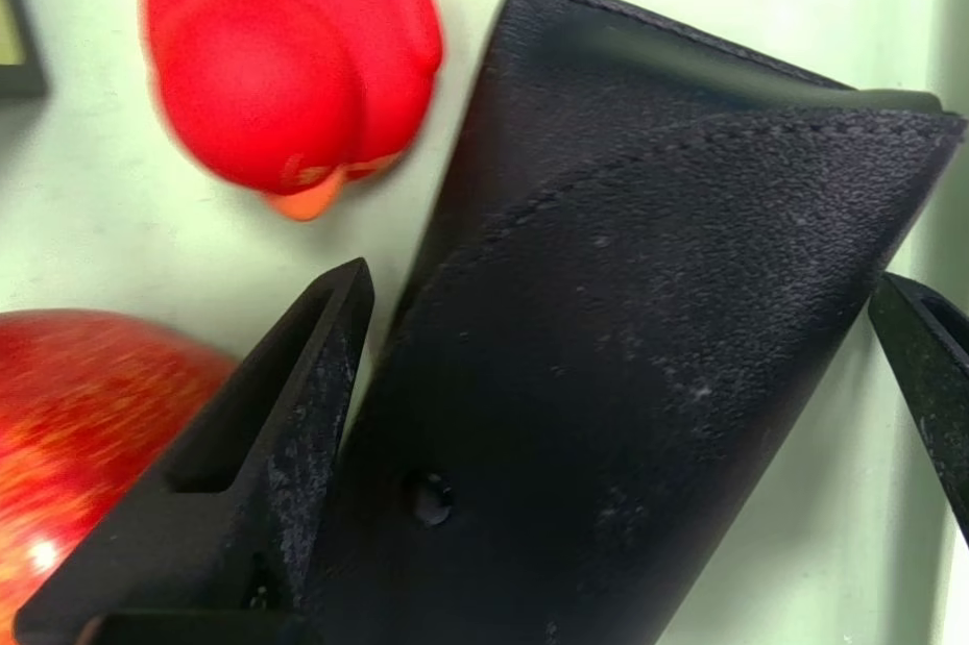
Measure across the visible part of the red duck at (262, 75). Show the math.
Real size ~ 3.9 cm
Edge pixels: (153, 75), (434, 75)
Size in pixels = 434 - 153 = 281 px
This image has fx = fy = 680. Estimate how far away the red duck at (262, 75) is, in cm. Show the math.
Depth = focal length * real size / size in pixels = 680 * 3.9 / 281 = 9.4 cm
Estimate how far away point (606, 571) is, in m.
0.11
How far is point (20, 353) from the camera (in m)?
0.10
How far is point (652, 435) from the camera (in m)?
0.10
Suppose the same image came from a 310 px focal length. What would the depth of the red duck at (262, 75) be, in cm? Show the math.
Depth = focal length * real size / size in pixels = 310 * 3.9 / 281 = 4.3 cm
